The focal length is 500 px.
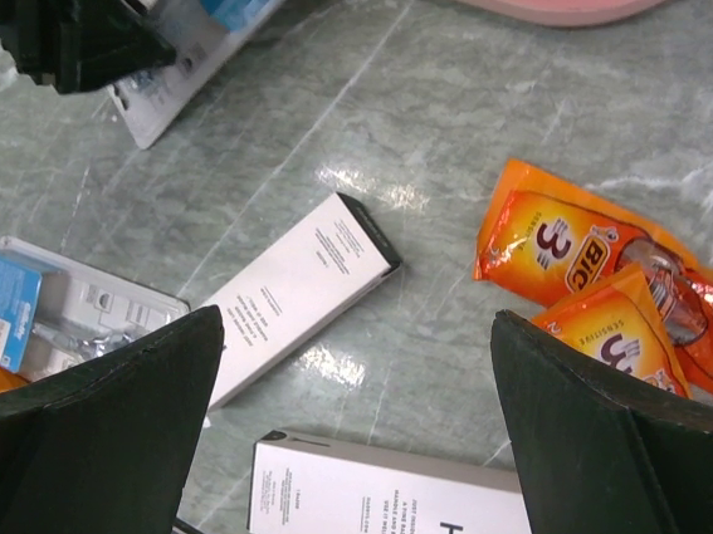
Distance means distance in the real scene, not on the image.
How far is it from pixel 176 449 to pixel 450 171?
0.778 ft

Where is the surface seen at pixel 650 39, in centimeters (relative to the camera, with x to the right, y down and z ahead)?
(16.8, -13.0, 27.3)

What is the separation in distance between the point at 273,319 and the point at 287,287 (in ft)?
0.072

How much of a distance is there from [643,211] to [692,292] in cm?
5.3

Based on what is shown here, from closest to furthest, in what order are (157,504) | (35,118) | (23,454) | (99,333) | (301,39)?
1. (23,454)
2. (157,504)
3. (301,39)
4. (99,333)
5. (35,118)

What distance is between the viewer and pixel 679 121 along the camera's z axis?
267 mm

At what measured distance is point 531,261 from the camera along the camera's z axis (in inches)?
10.68

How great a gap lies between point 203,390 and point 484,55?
0.263 metres

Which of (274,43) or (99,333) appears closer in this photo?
(274,43)

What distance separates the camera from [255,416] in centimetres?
34.2

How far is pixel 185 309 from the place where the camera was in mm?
360

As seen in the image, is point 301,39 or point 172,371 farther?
point 301,39

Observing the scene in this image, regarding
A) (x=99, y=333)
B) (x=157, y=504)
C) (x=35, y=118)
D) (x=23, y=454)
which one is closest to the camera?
(x=23, y=454)

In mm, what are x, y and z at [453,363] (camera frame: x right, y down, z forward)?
(59, 59, 302)

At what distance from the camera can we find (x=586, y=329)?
0.803 feet

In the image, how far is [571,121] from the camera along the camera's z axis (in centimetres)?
28.5

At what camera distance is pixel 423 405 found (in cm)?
30.6

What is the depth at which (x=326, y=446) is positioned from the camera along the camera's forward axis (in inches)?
12.03

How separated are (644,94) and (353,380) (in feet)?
0.797

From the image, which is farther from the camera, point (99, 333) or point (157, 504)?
point (99, 333)

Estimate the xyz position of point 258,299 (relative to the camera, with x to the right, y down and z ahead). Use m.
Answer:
(-0.060, 0.020, 0.306)

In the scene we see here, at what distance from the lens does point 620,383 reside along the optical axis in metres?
0.088

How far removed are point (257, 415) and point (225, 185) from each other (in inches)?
6.41
